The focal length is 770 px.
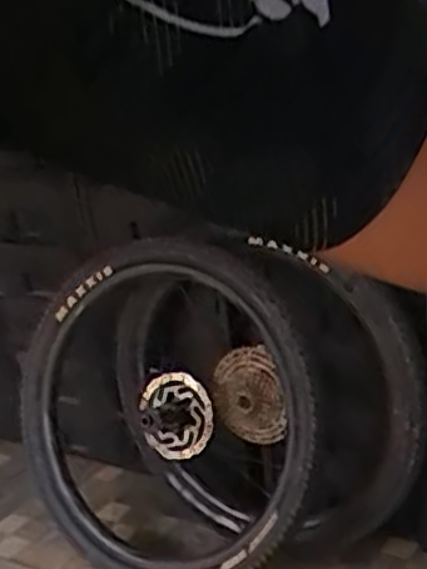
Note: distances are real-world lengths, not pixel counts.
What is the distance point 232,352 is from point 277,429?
6.77 inches

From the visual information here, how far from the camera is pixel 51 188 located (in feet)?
5.972

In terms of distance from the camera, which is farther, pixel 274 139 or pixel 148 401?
pixel 148 401

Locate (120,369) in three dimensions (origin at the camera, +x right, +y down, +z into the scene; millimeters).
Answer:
(-188, 177, 1619)

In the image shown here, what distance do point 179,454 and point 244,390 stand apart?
179 mm

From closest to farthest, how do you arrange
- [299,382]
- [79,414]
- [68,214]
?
[299,382] < [68,214] < [79,414]

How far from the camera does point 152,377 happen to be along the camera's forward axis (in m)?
1.573

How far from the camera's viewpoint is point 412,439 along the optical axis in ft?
4.291

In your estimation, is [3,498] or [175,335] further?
[3,498]

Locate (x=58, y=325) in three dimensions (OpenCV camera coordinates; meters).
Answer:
(-0.309, 0.087, 1.611)

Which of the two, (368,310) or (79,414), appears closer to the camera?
(368,310)

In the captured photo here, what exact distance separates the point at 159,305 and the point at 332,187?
1.406 metres

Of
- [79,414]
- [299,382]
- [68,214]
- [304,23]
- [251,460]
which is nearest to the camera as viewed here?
[304,23]

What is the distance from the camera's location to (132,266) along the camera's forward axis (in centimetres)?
152.1

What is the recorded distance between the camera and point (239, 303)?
137.7cm

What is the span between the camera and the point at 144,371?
5.210ft

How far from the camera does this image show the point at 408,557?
149.3cm

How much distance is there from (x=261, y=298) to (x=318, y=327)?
131 millimetres

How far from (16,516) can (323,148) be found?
1753 millimetres

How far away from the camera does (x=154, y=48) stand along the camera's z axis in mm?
210

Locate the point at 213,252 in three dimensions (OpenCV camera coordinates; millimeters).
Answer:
(2, -56, 1458)

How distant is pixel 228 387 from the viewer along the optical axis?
1499 mm

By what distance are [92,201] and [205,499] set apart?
69.4 centimetres
